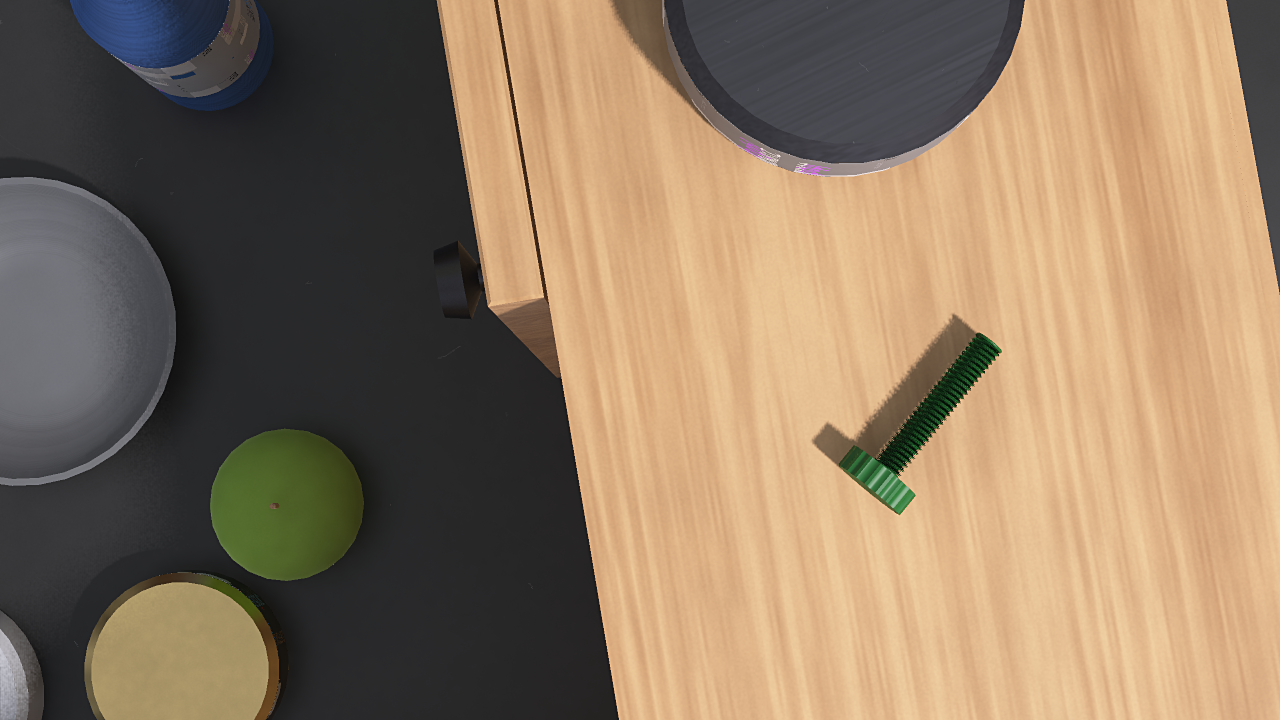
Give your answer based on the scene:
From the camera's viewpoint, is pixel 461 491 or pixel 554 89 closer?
pixel 554 89

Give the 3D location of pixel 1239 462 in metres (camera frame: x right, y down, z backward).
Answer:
(0.147, 0.025, -0.580)

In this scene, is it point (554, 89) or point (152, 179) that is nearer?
point (554, 89)

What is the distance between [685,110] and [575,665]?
517 millimetres

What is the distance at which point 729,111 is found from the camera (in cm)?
55.1

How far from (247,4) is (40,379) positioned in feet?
0.65

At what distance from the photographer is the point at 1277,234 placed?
3.504 feet

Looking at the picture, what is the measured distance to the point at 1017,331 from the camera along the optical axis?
0.58 m

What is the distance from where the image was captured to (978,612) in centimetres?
57.8

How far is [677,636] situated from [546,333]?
0.567ft

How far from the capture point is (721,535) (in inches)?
22.80

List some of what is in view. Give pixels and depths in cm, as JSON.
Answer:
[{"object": "bolt", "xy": [919, 428], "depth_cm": 56.8}]

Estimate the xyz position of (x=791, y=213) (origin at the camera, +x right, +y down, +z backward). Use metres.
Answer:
(0.037, -0.036, -0.583)

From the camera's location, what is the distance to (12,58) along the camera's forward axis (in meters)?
1.07

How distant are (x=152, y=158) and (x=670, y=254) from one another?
54.2 centimetres

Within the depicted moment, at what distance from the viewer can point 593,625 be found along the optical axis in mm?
1060

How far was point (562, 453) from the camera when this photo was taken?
3.490 ft
